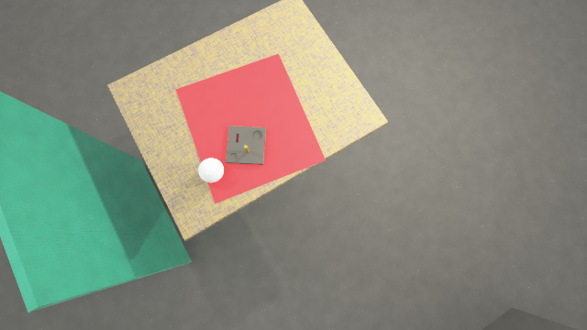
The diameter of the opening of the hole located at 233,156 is 0.022 metres.
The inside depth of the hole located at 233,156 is 0.004 metres.
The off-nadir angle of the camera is 13 degrees.
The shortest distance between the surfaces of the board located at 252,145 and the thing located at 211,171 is 0.016 metres.
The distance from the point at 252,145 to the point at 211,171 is 0.156 metres.
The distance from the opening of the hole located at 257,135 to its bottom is 0.006 metres.
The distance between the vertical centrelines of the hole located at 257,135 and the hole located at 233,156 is 0.099 metres.
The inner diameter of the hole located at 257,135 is 0.032 metres.
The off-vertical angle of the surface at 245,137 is 90 degrees.
